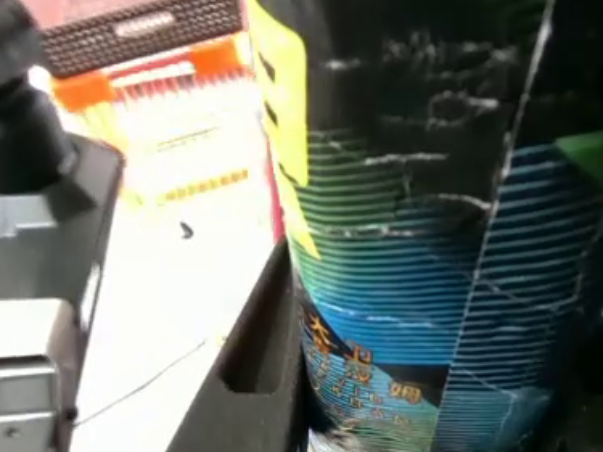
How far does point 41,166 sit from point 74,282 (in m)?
0.116

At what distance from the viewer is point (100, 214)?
497 millimetres

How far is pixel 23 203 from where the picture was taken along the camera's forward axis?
47.9 centimetres

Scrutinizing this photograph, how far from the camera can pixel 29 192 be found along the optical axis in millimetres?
485

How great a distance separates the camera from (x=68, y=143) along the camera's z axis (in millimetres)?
513

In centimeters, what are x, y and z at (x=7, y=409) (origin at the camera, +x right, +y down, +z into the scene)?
(-19.5, 12.3, 37.5)

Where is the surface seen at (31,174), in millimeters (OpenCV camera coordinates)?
(-226, -43, 483)

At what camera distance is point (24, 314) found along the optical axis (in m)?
0.401

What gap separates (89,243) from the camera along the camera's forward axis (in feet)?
1.543

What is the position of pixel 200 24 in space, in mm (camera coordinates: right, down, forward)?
(-135, -275, 758)

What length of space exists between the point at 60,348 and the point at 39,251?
0.100 meters

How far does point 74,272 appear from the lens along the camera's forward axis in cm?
44.3

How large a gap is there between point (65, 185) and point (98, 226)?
0.049m

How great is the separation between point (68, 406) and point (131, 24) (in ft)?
1.748

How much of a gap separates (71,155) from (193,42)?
0.324 meters

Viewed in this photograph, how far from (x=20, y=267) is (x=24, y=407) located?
118 millimetres

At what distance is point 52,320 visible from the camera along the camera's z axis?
0.397 metres

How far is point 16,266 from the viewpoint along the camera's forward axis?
0.445 metres
